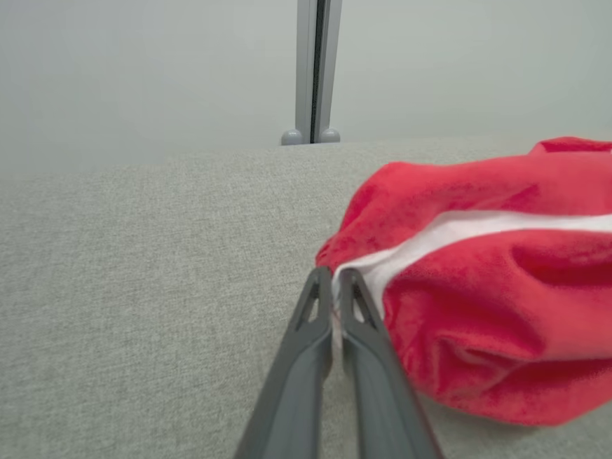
Query: Which has the larger depth value, the point at x=255, y=351 or the point at x=530, y=71? Reply in plain English.
Result: The point at x=530, y=71 is more distant.
Query: distance from the point at x=355, y=180 to the point at x=530, y=71? A rough figure will do. Reply in plain English.
Result: That's roughly 66 centimetres.
Query: Distance of the point at x=160, y=371 from the lens? A rough figure will do. Reply in plain English.
Result: It's roughly 14 centimetres from the lens.
Query: 30 centimetres: is the point at x=321, y=107 farther than that from the camera?
Result: Yep
